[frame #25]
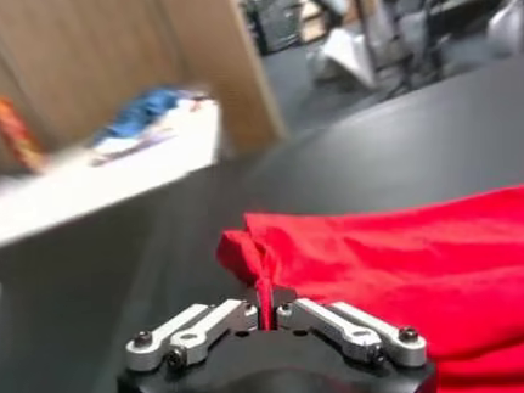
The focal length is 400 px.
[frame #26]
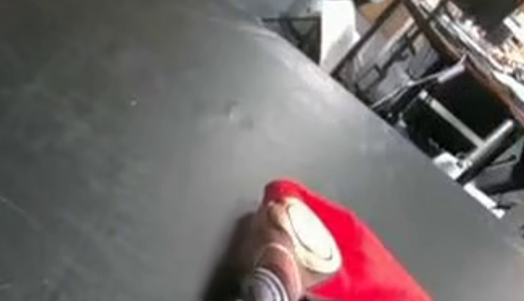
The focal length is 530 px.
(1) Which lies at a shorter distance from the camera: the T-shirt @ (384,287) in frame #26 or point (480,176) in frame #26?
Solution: It's the T-shirt @ (384,287) in frame #26.
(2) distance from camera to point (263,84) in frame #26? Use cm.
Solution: Around 43.8 cm.
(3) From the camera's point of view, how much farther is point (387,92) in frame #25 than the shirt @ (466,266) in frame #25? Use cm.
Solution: by 266.2 cm
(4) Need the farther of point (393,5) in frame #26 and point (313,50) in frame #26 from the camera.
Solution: It's point (313,50) in frame #26.
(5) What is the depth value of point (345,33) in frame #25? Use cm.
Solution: It's roughly 326.5 cm from the lens.
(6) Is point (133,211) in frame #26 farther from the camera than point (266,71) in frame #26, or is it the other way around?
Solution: Looks like point (266,71) in frame #26.
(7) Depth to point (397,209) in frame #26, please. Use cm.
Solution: Point (397,209) in frame #26 sits about 43.7 cm away.
